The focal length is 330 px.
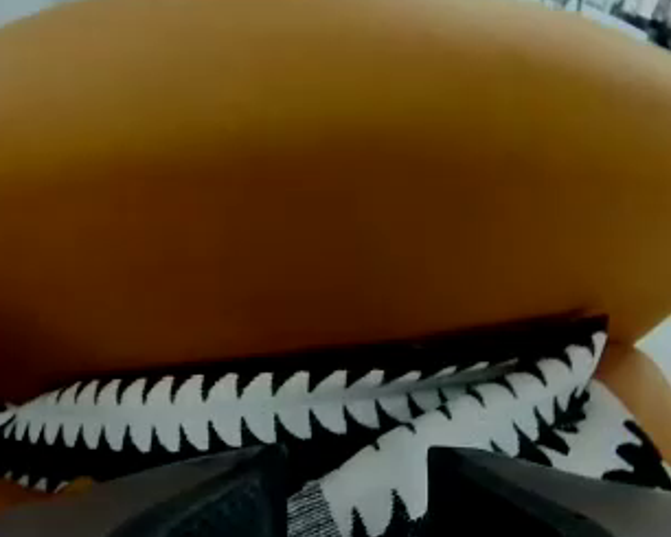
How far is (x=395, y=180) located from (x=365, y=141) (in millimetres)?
18

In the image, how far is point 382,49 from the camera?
0.09 metres

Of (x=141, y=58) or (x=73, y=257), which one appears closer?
(x=141, y=58)

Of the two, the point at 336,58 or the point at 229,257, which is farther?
the point at 229,257

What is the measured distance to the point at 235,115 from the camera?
3.69 inches

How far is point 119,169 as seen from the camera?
0.10 m

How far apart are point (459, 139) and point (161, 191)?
4.01 inches

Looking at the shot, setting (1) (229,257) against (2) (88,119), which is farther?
(1) (229,257)

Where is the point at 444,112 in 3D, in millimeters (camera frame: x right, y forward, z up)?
(34, 98, 51)

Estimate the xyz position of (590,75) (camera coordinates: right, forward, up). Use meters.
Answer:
(0.093, 0.093, 0.073)

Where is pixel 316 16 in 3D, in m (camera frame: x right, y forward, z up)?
(-0.006, 0.083, 0.073)

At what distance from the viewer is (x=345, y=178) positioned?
10.9cm

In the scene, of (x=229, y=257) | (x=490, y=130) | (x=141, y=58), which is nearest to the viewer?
(x=141, y=58)

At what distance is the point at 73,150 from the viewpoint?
9.2 cm

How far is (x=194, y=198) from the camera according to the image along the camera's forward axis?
108mm

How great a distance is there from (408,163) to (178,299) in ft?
0.35

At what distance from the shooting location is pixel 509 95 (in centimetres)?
9.6

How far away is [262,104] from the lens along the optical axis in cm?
9.2

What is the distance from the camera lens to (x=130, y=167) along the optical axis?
99mm

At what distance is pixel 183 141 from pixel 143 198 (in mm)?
26

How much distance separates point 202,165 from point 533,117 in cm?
11.4

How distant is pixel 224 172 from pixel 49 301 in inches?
4.34

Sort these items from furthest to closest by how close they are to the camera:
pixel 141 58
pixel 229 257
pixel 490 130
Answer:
pixel 229 257 > pixel 490 130 > pixel 141 58
